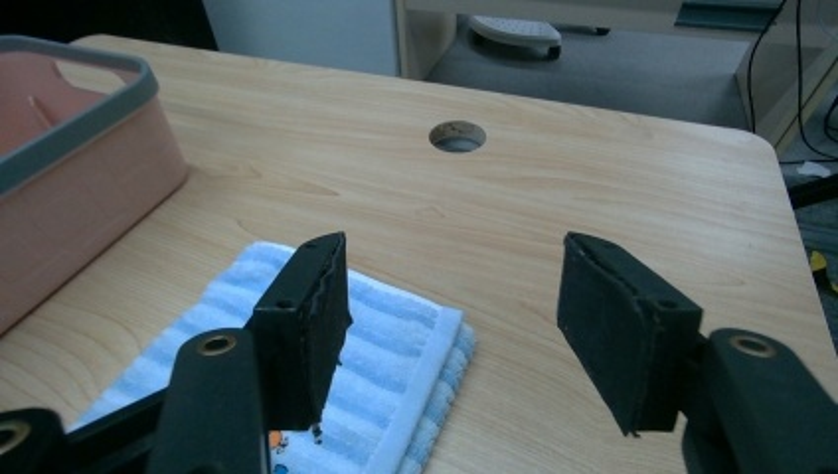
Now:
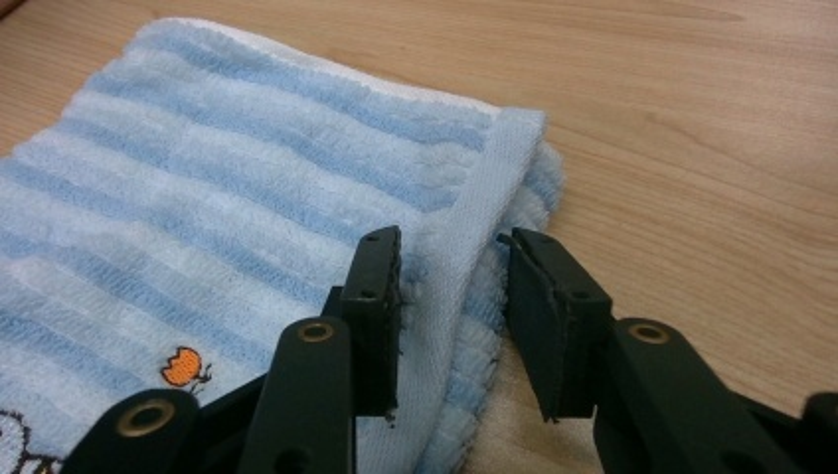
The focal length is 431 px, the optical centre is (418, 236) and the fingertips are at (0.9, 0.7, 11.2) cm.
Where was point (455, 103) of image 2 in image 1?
[420, 301]
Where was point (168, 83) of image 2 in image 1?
[265, 279]
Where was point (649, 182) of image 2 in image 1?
[518, 342]
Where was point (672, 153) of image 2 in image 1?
[532, 325]
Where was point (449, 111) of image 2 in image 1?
[417, 305]
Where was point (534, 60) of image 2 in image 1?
[463, 266]
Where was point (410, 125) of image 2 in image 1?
[393, 307]
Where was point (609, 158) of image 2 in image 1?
[499, 328]
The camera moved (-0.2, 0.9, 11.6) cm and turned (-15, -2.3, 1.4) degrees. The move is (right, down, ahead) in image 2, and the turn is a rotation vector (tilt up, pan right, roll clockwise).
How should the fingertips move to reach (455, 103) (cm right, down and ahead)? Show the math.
Match in image 1: (420, 301)
Lens distortion: small
Corrected for the turn = (420, 301) rotated by (15, 2.3, -1.4) degrees = (438, 187)
Parallax in y = 187 − 103 = 84 px
Pixels from centre = 187 − 236 = -49 px
Depth = (focal length × move down − pixels from centre × move ahead) / parallax = (431 × 0.9 − (-49) × 11.6) / 84 = (387.9 − (-568.4)) / 84 = 956.3 / 84 = 11.4 cm
Right of the camera = (x − centre x) × depth / focal length = (455 − 418) × 11.4 / 431 = 1.0 cm
Down from the camera = (y − centre y) × depth / focal length = (103 − 236) × 11.4 / 431 = -3.5 cm
Offset = (right, down, depth) − fingertips = (1.0, -3.5, 11.4) − (0.9, 0.7, 11.2) = (0.1, -4.2, 0.2) cm
Is that point where the fingertips would close? no
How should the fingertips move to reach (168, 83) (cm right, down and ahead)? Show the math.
Match in image 1: (265, 279)
Lens distortion: small
Corrected for the turn = (265, 279) rotated by (15, 2.3, -1.4) degrees = (283, 169)
Parallax in x = 283 − 168 = 115 px
Pixels from centre = 283 − 418 = -135 px
Depth = (focal length × move right − pixels from centre × move ahead) / parallax = (431 × (-0.2) − (-135) × 11.6) / 115 = (-86.2 − (-1566)) / 115 = 1479.8 / 115 = 12.9 cm
Right of the camera = (x − centre x) × depth / focal length = (168 − 418) × 12.9 / 431 = -7.5 cm
Down from the camera = (y − centre y) × depth / focal length = (83 − 236) × 12.9 / 431 = -4.6 cm
Offset = (right, down, depth) − fingertips = (-7.5, -4.6, 12.9) − (0.9, 0.7, 11.2) = (-8.4, -5.3, 1.7) cm
Is that point where the fingertips would close? no
